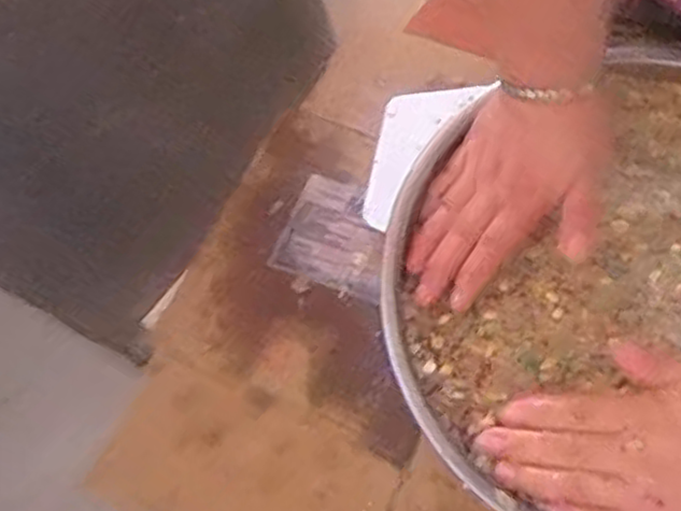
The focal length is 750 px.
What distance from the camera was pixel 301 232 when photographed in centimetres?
57.9

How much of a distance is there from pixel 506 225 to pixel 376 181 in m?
0.148

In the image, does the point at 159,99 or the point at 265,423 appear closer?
the point at 265,423

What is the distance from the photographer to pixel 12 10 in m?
0.556

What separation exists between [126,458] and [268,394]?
0.104 meters

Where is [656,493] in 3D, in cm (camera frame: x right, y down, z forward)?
(16.4, 12.3, 38.0)

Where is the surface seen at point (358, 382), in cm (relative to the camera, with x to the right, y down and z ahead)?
(1.5, 8.6, 53.0)

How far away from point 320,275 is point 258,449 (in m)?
0.124

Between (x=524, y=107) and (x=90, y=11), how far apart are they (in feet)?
1.167

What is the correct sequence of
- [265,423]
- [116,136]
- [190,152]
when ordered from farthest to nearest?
1. [190,152]
2. [116,136]
3. [265,423]

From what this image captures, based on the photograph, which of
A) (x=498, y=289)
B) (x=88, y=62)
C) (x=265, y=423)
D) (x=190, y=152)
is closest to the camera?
(x=498, y=289)

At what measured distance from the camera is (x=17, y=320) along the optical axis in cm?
113.7

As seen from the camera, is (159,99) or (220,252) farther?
(159,99)

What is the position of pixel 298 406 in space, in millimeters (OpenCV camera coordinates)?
(-26, 101, 533)

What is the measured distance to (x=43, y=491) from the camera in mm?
1057

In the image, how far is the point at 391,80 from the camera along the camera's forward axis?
0.618 meters

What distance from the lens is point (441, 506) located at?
1.626 feet

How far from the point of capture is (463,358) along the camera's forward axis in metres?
0.472

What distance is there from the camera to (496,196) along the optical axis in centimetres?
47.0

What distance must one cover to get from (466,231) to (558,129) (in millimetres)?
88

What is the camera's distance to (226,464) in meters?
0.534

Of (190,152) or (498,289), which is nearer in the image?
(498,289)

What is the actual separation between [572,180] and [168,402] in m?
0.314
